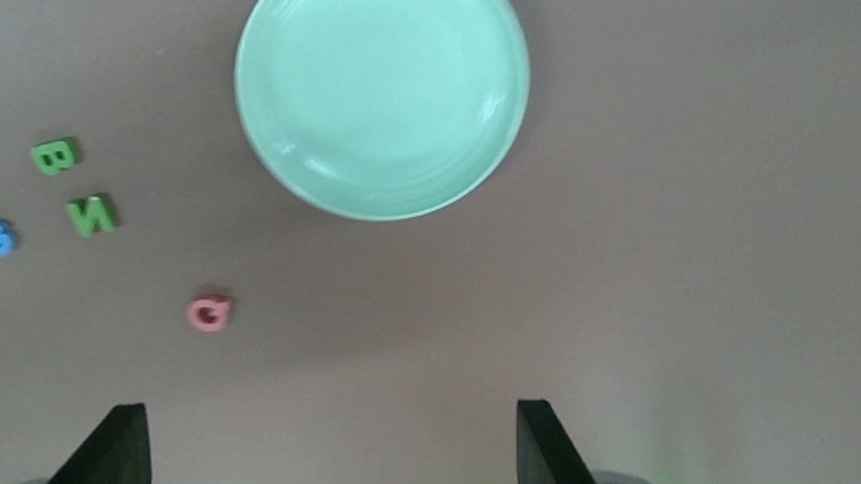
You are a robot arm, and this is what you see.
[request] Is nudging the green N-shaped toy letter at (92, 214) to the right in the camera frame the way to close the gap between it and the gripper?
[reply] yes
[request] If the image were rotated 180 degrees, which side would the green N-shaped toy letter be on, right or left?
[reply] right
